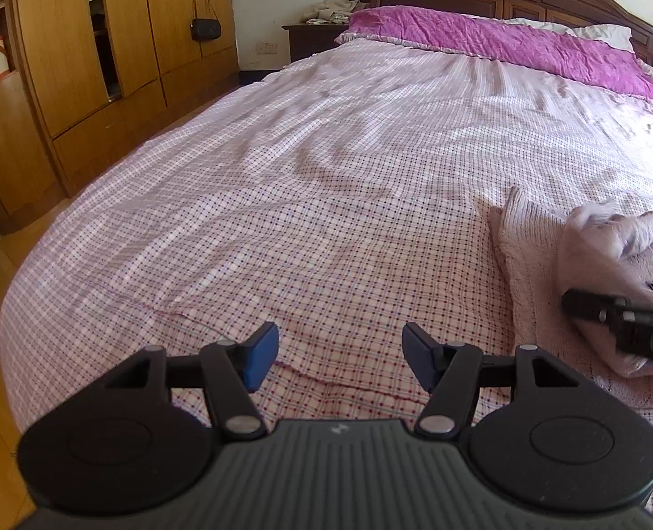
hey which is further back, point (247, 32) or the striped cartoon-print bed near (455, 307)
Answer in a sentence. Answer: I can't find the striped cartoon-print bed in this picture.
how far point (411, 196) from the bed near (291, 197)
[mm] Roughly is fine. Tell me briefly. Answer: About 130 millimeters.
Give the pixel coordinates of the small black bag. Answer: (205, 28)
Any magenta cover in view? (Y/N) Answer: Y
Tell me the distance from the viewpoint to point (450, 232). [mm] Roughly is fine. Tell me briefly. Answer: Its depth is about 299 millimeters.
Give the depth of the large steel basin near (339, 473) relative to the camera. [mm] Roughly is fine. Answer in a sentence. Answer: This image doesn't seem to have a large steel basin in it.
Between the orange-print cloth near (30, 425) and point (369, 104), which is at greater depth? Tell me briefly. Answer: I can't spot any orange-print cloth.
